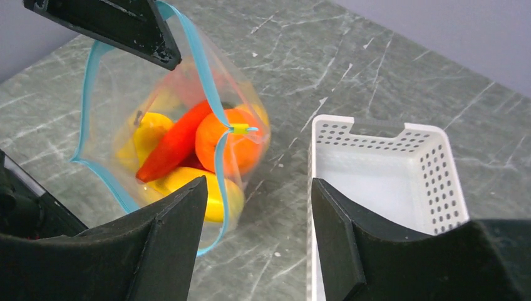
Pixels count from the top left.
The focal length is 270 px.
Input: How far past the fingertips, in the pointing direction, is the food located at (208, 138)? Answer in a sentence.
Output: The gripper's remaining advance to be level with the food located at (208, 138) is 10.7 cm.
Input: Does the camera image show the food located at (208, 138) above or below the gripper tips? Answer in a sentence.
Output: In the camera image, the food located at (208, 138) is above the gripper tips.
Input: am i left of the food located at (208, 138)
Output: no
